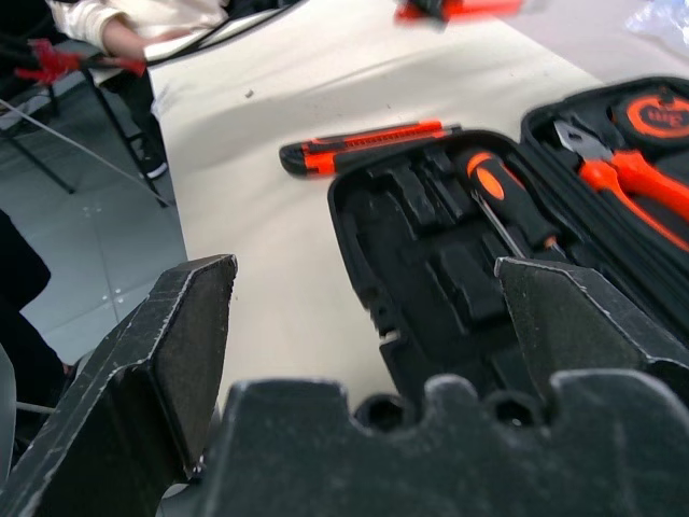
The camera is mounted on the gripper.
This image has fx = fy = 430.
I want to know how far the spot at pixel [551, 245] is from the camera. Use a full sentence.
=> The camera sees the spot at pixel [551, 245] at a depth of 24.5 centimetres.
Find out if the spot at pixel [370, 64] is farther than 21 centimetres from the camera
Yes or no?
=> Yes.
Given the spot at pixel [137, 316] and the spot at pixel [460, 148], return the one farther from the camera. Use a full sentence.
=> In this photo, of the spot at pixel [137, 316] and the spot at pixel [460, 148], the more distant one is the spot at pixel [460, 148].
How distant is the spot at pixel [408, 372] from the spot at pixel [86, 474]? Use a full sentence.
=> The segment joining the spot at pixel [86, 474] and the spot at pixel [408, 372] has a length of 17.1 centimetres.
